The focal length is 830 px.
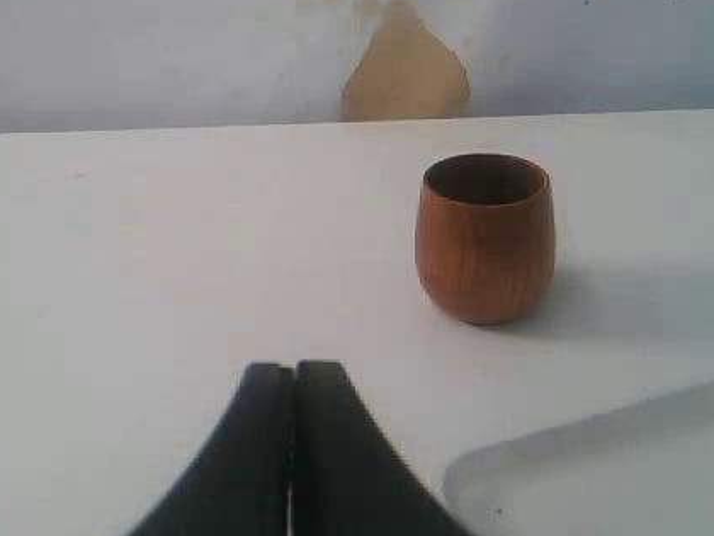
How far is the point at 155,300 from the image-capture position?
1.633 ft

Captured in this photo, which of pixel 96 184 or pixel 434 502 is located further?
pixel 96 184

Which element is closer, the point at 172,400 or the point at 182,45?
the point at 172,400

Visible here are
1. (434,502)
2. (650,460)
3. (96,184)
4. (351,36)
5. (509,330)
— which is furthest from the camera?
(351,36)

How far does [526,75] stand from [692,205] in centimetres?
21.8

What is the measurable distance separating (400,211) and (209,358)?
19.9 cm

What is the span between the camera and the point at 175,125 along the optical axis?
0.77 meters

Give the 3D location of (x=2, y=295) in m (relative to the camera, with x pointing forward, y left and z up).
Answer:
(0.507, 0.219, -0.017)

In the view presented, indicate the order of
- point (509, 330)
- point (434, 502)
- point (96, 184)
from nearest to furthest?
point (434, 502) → point (509, 330) → point (96, 184)

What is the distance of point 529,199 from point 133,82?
456 mm

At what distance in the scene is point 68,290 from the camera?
0.51 meters

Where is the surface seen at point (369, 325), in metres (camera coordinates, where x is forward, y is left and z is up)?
(0.470, -0.007, -0.032)

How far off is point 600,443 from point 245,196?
32.6cm

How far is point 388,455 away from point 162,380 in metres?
0.36

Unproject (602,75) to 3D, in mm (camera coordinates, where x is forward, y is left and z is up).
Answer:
(745, -214, 169)

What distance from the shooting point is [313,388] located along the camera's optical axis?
0.349 ft

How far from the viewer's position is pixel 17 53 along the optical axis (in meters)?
0.73

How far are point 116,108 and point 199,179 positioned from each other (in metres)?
0.17

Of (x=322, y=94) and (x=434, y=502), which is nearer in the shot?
(x=434, y=502)

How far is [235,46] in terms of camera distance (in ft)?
2.40

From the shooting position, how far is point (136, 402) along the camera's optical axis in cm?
41.9

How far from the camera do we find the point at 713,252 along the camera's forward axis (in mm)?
526

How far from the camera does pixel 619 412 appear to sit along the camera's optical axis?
0.39m
